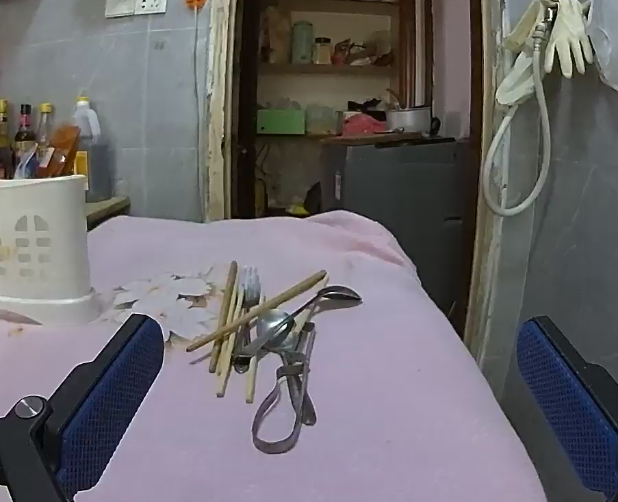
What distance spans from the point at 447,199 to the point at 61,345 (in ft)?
4.40

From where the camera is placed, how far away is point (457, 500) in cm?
17.1

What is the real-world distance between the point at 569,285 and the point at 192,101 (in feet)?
3.32

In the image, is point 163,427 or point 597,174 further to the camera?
point 597,174

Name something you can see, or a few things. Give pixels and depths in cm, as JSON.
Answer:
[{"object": "fork", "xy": [248, 286], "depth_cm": 45.4}, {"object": "doorway", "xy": [347, 11], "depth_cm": 209.8}, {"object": "white slotted utensil holder", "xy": [18, 249], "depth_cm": 31.1}]

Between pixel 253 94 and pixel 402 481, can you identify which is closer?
pixel 402 481

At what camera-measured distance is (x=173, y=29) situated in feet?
2.93

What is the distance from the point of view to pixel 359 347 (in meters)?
0.33

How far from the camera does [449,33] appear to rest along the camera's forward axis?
1.64 m

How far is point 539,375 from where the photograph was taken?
0.09 metres

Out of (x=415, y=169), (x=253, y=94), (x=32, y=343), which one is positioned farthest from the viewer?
(x=253, y=94)

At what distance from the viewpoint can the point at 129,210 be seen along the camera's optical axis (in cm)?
100.9

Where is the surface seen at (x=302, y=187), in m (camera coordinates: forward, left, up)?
(2.338, 0.039, 0.352)

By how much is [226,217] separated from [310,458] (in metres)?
0.90

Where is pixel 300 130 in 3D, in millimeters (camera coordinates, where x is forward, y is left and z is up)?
(2109, 46, 616)

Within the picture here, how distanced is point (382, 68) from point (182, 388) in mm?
2256

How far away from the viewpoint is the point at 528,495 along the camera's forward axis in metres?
0.17

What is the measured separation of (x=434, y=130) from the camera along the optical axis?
187.5cm
